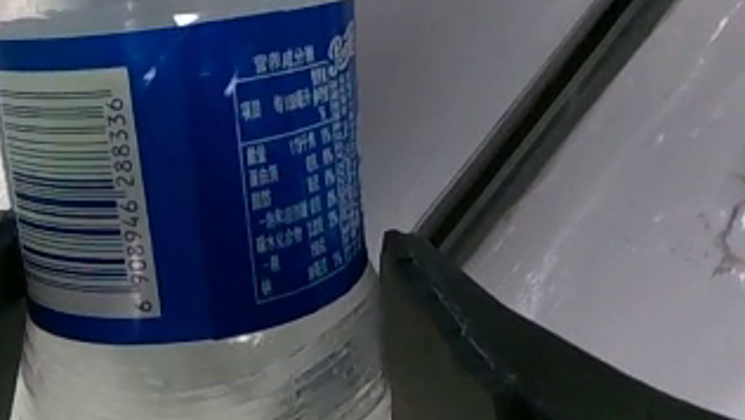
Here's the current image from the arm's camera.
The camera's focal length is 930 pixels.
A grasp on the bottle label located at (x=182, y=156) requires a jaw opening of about 48 mm.
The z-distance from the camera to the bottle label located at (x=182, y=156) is 116 mm.
